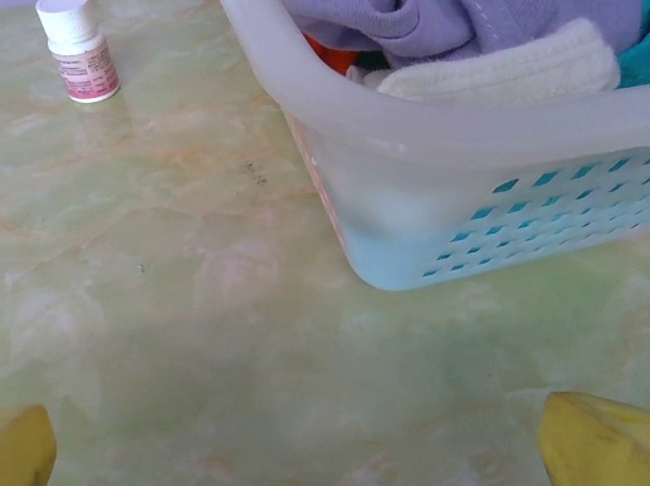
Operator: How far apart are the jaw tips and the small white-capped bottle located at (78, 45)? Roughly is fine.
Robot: About 227 millimeters.
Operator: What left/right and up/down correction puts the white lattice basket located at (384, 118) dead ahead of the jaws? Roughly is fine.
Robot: 16 millimeters right; 54 millimeters up.
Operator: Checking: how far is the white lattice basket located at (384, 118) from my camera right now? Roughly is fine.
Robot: About 89 millimeters.
